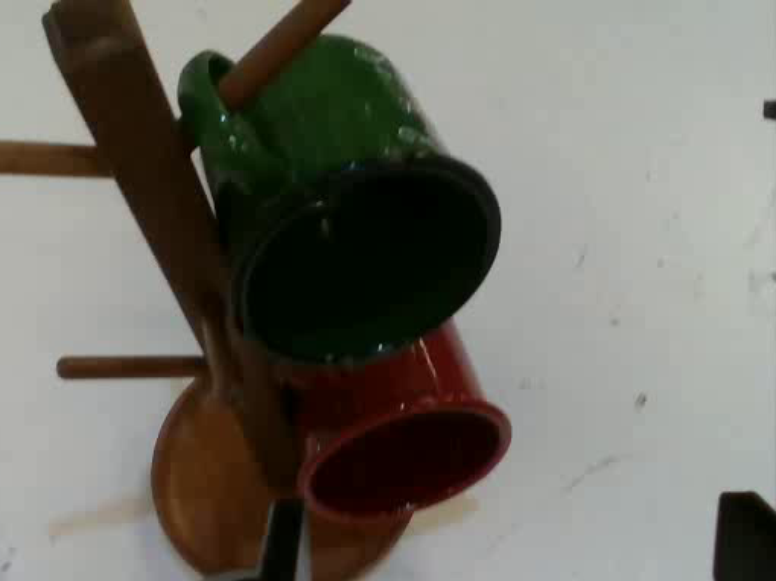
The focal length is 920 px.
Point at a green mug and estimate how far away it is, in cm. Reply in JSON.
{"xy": [359, 231], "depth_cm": 33.8}
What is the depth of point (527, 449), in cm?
50.2
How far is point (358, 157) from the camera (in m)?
0.26
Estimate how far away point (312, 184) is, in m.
0.26
